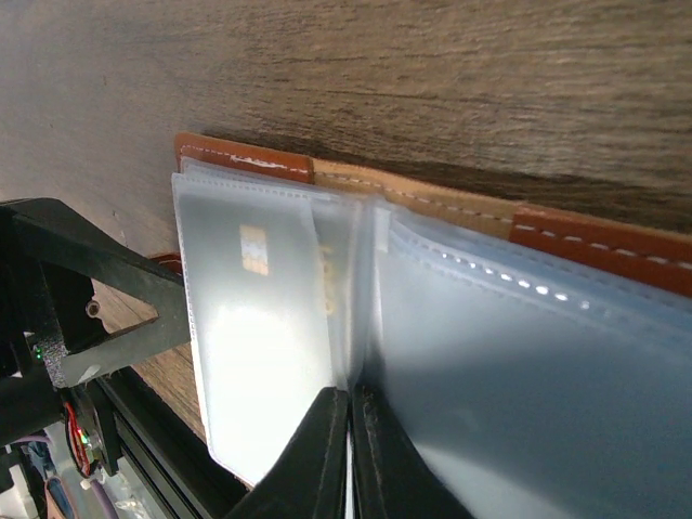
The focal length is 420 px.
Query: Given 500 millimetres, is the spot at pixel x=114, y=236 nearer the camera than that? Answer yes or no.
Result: yes
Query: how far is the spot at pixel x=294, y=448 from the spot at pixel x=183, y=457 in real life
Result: ~191 millimetres
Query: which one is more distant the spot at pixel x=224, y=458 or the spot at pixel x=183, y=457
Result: the spot at pixel x=183, y=457
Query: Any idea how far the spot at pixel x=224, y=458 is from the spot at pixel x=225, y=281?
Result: ~67 millimetres
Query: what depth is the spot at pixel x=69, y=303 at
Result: ~145 millimetres
